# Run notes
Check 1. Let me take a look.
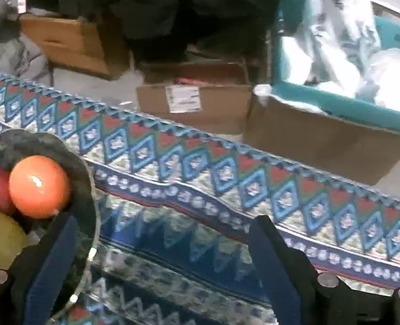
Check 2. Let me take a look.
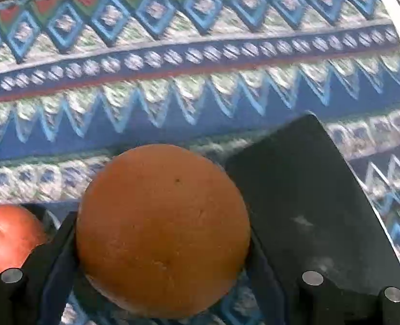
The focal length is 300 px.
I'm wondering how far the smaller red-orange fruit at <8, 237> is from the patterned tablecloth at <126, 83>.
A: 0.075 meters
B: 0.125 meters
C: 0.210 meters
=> B
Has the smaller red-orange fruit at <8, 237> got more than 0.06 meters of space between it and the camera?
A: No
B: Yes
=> B
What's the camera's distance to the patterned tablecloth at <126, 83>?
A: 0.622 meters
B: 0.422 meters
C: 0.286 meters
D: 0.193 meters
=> D
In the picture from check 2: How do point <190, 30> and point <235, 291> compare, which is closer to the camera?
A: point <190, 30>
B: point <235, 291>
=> B
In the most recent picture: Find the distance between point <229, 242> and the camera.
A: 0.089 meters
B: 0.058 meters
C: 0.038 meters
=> A
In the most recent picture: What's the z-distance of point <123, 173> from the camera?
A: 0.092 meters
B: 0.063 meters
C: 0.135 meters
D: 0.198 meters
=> A
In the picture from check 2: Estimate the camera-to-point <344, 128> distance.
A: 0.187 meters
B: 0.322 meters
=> A
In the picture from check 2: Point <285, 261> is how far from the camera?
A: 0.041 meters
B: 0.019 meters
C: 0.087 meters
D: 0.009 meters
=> C
